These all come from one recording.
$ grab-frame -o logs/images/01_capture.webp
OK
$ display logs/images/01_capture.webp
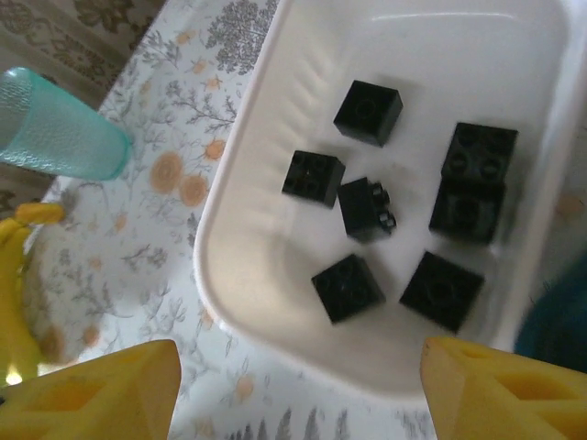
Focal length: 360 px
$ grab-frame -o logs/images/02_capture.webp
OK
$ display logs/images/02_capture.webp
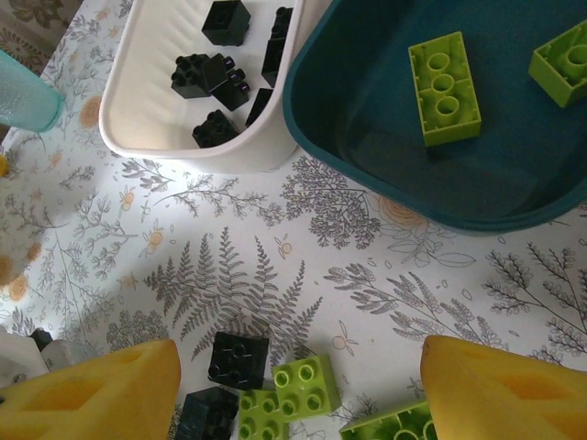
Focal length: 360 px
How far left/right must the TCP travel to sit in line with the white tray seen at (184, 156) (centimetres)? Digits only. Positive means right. -7.2
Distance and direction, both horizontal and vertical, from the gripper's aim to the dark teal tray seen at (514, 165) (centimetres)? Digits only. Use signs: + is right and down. (+12.7, -1.3)
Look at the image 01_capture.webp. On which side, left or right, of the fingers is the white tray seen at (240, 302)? left
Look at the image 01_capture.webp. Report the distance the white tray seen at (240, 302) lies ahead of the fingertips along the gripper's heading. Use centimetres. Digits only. 10.0
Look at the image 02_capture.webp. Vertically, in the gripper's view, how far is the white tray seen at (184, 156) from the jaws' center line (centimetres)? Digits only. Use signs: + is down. -1.1
